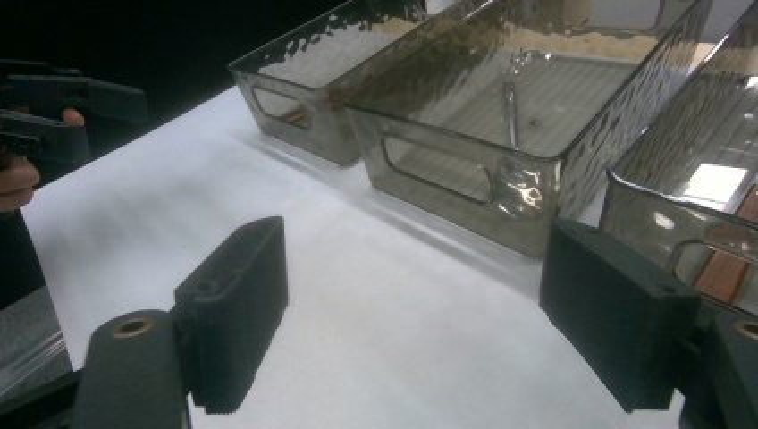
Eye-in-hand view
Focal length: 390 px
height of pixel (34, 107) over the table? 11.7 cm
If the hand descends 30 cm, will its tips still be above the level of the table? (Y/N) N
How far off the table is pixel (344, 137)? 2.9 cm
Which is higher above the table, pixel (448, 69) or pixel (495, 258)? pixel (448, 69)
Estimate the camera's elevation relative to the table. 19.7 cm
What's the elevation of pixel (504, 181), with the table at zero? 5.7 cm
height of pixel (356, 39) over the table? 3.1 cm
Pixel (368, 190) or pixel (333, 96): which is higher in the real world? pixel (333, 96)
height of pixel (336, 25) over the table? 5.9 cm
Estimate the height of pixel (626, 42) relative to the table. 1.9 cm
